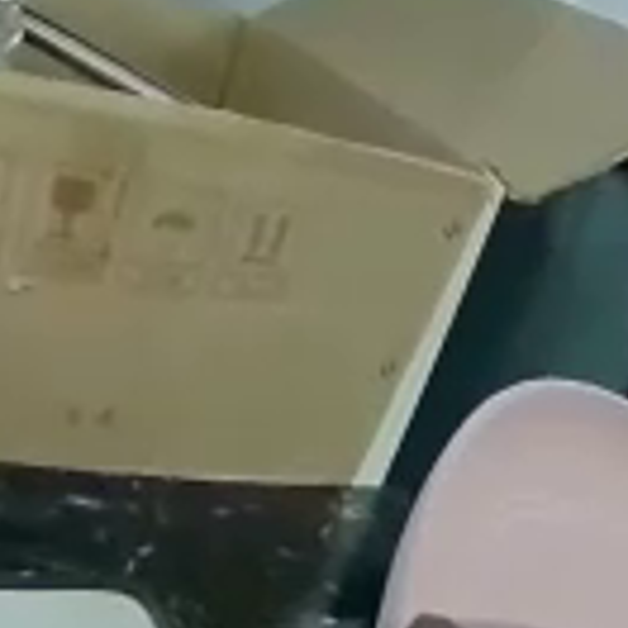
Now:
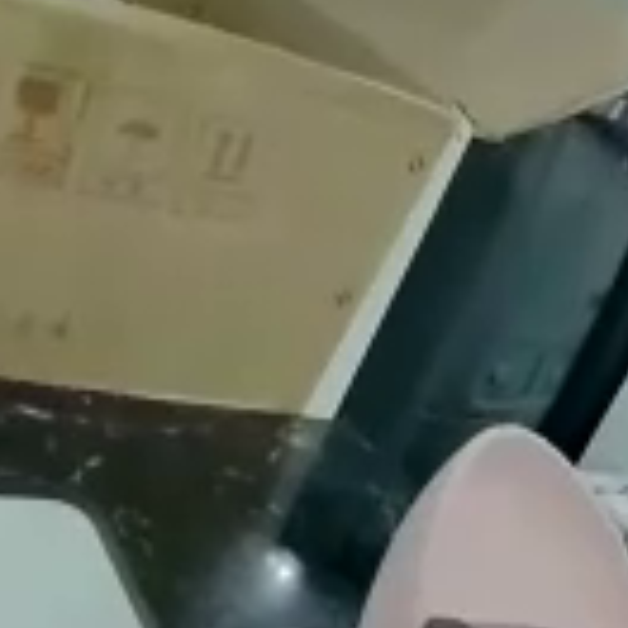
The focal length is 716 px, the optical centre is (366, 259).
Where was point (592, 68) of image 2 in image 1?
[620, 122]
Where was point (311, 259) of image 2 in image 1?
[353, 333]
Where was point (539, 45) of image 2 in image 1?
[566, 100]
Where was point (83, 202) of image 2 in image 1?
[123, 293]
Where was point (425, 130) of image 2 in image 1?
[459, 197]
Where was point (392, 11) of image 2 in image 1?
[418, 76]
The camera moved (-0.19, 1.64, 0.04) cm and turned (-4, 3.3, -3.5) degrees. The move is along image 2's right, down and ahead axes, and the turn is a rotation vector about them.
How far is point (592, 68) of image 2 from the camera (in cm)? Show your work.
In image 1: (620, 122)
Lens distortion: too large to triangulate
Depth by eye ≈ 58.1 cm
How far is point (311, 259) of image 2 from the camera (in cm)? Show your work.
In image 1: (353, 333)
Lens distortion: small
Corrected for the turn = (353, 333) rotated by (4, -3.3, 3.5) degrees = (309, 281)
Shift in y = 281 − 259 = 22 px
Pixels from centre = 281 − 259 = 22 px
Depth = (focal length × move down − pixels from centre × move ahead) ÷ shift = (716 × 1.64 − 22 × 0.04) ÷ 22 = (1174.24 − 0.88) ÷ 22 = 1173.36 ÷ 22 = 53.3 cm
